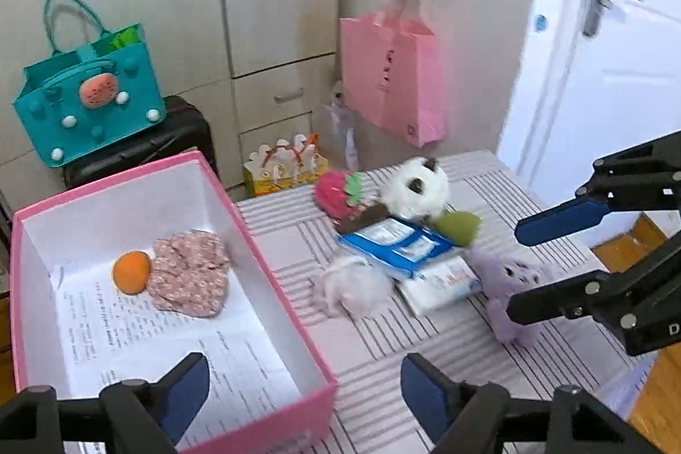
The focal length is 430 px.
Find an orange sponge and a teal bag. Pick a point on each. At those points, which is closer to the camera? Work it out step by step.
Orange sponge: pixel (133, 269), depth ≈ 41.3 cm
Teal bag: pixel (84, 98), depth ≈ 73.1 cm
Comparison: 41.3 < 73.1
Closer to the camera: orange sponge
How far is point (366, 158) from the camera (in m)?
1.309
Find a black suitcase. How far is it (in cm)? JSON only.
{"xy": [184, 130], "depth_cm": 93.0}
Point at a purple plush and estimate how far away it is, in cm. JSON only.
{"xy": [510, 274], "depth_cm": 41.1}
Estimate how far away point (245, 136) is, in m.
1.284
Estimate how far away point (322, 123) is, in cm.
131.5
